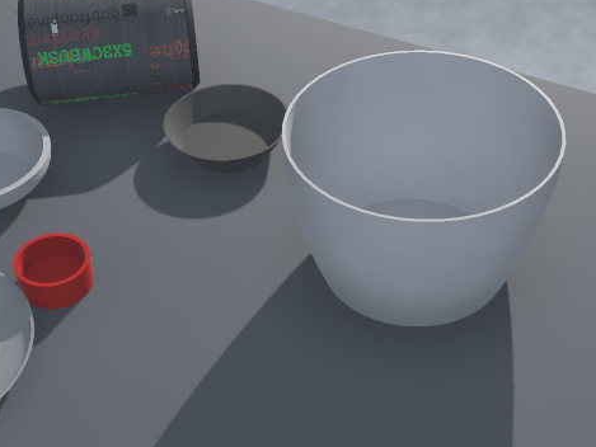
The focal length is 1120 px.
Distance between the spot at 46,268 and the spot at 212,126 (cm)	15.5 cm
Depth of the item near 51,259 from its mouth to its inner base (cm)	1.4 cm
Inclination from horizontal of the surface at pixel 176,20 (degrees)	46°
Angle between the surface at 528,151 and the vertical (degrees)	10°
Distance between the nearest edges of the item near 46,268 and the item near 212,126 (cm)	9.1 cm
